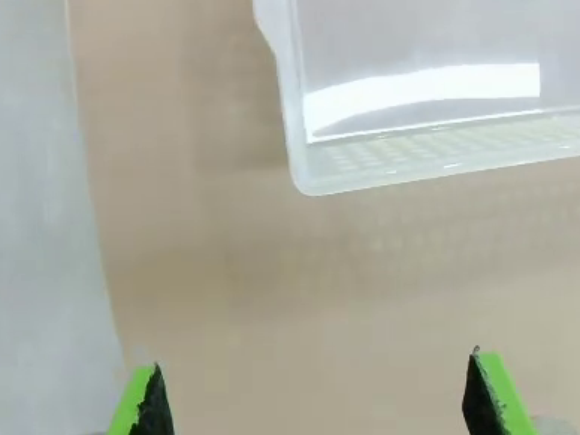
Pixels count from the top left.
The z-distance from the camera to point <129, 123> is 27.5 centimeters.
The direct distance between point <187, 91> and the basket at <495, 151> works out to 15.6 centimeters.
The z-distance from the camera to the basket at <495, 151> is 22.7 centimeters.
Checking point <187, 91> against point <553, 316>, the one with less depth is point <187, 91>.
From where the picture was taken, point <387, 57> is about 27.7 centimeters away.
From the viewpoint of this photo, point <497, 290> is 31.1 centimeters away.
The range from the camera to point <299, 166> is 21.4 centimeters.
